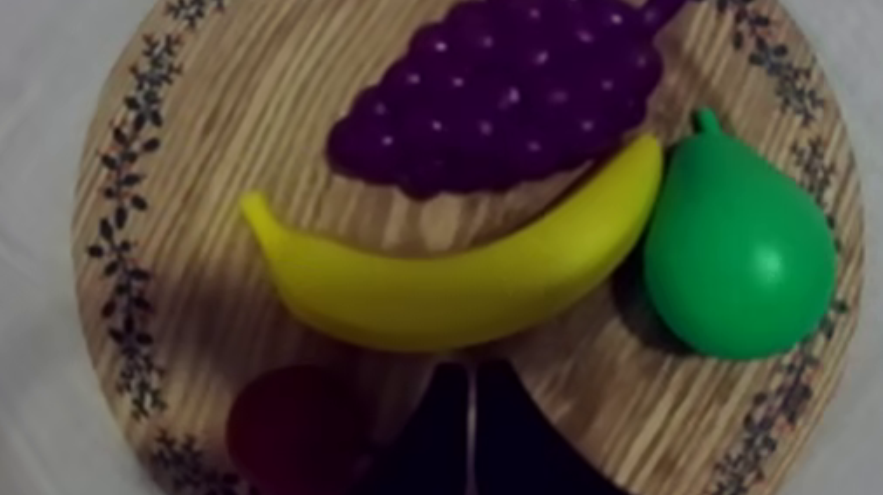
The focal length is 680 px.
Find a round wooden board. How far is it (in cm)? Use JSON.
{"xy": [262, 42], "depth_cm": 27.3}
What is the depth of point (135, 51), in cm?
26.8
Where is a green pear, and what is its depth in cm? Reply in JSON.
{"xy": [739, 244], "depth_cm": 21.3}
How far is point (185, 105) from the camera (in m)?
0.271
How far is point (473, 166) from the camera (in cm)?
23.5
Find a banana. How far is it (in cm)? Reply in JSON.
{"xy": [393, 304], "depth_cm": 23.7}
